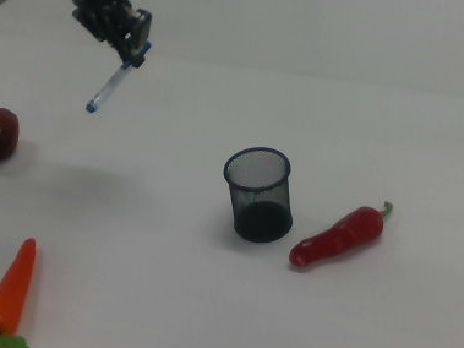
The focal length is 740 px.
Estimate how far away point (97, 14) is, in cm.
101.0
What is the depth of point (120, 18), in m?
0.992
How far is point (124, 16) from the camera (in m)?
0.986
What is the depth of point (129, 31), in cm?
102.6
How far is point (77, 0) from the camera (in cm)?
96.5
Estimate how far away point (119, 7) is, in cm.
97.7
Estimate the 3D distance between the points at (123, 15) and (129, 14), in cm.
0.8
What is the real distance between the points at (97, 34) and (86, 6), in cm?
9.2
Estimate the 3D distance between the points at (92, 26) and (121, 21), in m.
0.072
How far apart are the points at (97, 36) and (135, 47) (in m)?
0.070
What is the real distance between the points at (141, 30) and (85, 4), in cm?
8.1
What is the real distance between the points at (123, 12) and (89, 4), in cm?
4.5
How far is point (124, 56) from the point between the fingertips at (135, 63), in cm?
2.0
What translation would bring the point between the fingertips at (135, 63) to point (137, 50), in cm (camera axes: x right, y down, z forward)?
0.6, -1.6, -2.7
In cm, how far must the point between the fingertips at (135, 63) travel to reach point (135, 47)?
6.0
